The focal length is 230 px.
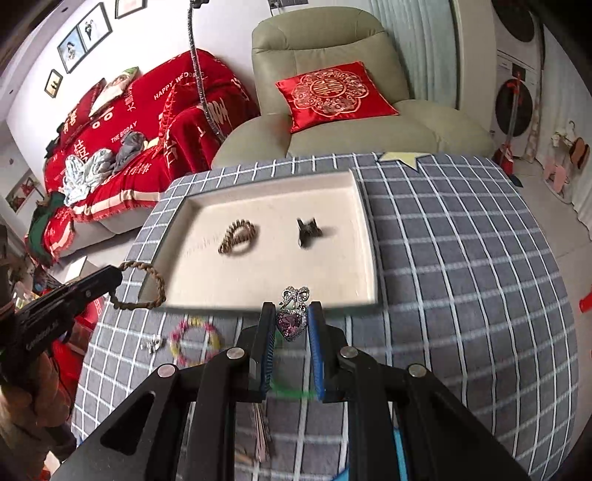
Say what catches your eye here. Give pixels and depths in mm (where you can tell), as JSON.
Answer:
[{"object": "small silver charm", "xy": [154, 344], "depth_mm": 243}, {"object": "brown coil hair tie", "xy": [237, 237]}, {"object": "metal hair clip", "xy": [261, 429], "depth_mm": 163}, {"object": "bracelet", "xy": [155, 285]}, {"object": "purple heart brooch", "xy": [291, 322], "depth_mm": 125}]

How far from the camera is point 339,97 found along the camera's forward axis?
0.695 meters

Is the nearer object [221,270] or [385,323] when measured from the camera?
[385,323]

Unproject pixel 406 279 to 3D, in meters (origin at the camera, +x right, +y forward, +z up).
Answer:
(0.128, 0.227, -0.029)

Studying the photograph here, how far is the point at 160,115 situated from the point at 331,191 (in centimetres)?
148.3

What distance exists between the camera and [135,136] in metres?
1.129

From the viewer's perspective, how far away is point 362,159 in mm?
380

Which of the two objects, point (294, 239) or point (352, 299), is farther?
point (294, 239)

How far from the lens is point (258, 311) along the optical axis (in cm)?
21.3

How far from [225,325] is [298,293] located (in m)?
0.146

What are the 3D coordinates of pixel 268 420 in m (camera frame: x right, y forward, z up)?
(-0.020, 0.170, -0.157)

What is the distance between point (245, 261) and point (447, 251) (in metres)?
0.255

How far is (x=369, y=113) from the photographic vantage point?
2.210 ft

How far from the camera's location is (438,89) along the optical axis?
0.679 metres

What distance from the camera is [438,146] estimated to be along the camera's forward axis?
1.710ft

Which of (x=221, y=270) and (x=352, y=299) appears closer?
(x=352, y=299)

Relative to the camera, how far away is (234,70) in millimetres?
1147

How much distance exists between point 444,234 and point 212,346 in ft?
1.026
